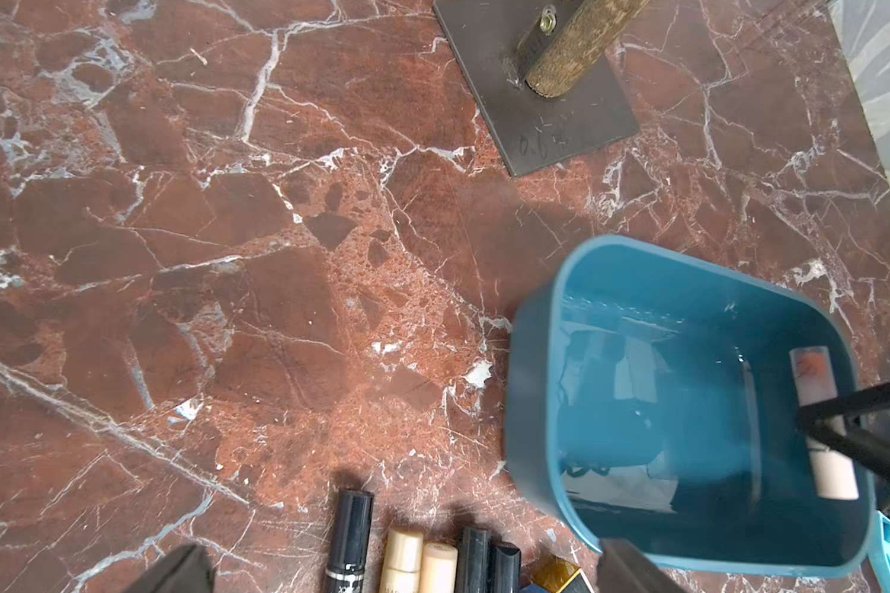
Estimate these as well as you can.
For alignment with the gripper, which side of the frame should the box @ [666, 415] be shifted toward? left
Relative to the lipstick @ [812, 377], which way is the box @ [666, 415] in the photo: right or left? left
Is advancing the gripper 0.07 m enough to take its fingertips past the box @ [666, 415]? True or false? False
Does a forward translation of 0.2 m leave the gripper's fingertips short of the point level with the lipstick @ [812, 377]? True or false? False
